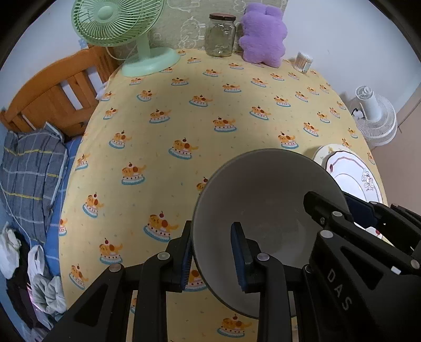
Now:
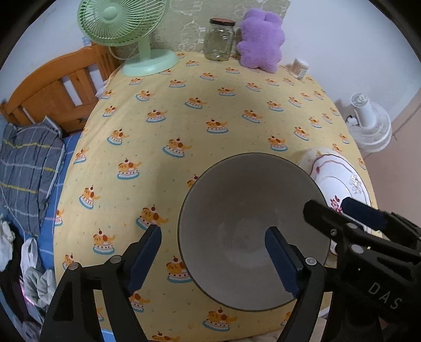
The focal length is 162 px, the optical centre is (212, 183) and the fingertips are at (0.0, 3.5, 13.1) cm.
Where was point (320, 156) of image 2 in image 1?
[332, 153]
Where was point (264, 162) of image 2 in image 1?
[276, 158]
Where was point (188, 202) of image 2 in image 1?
[200, 206]
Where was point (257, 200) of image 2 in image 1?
[275, 205]
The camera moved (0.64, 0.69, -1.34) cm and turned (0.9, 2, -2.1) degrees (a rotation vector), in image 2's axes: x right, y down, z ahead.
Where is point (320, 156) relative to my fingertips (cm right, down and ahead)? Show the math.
In image 1: (332, 153)
Lens distortion: too large to triangulate
Depth by eye ≈ 22.1 cm
Right of the camera ≈ 17.8 cm
Down from the camera ≈ -4.5 cm
Offset = (right, down, depth) - fingertips = (17.8, -4.5, 22.1) - (0.0, 3.5, 13.1) = (17.8, -8.0, 9.0) cm
Is that point where the fingertips would close? no
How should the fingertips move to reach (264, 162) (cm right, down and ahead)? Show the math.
In image 1: (276, 158)
Lens distortion: too large to triangulate
Depth by eye ≈ 13.3 cm
Right of the camera ≈ 4.5 cm
Down from the camera ≈ -1.8 cm
Offset = (right, down, depth) - fingertips = (4.5, -1.8, 13.3) - (0.0, 3.5, 13.1) = (4.5, -5.3, 0.2) cm
Is that point where the fingertips would close? no
